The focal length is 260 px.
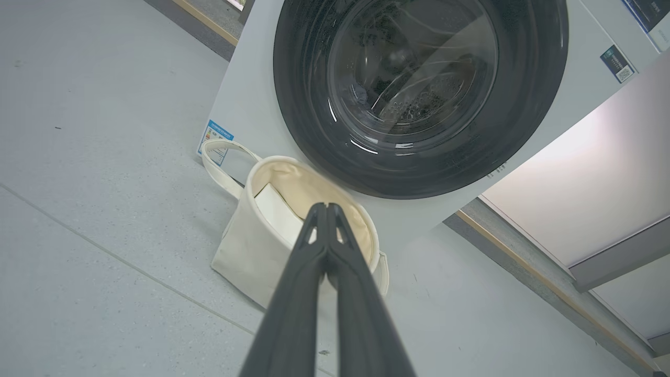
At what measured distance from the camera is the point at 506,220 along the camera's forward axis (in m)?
1.59

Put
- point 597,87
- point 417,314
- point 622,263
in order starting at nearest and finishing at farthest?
point 597,87, point 417,314, point 622,263

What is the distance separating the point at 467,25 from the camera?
419 mm

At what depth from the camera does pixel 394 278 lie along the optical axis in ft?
2.74

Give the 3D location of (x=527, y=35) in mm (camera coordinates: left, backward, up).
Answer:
(-297, -383, 230)

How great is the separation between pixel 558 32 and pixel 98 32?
1.29 metres

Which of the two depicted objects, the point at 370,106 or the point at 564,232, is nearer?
the point at 370,106

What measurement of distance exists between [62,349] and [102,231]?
200 mm

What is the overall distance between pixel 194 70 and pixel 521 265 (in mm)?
1863

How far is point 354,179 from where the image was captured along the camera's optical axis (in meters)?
0.56

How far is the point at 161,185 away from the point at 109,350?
0.35 meters

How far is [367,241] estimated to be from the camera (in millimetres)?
567

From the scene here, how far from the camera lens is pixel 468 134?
19.43 inches

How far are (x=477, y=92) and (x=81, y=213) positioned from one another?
767 mm

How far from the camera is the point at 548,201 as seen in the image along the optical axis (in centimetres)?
154.3

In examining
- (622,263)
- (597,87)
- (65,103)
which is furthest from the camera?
(622,263)

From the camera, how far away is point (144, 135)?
666mm

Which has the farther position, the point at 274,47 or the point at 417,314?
the point at 417,314

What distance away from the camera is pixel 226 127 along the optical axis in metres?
0.61

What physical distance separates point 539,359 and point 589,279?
103.7 cm

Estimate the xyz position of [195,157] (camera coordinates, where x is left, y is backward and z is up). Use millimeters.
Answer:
(388, -710, 71)

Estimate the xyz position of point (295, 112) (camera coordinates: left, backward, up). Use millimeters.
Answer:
(80, -520, 143)

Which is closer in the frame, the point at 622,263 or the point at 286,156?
the point at 286,156
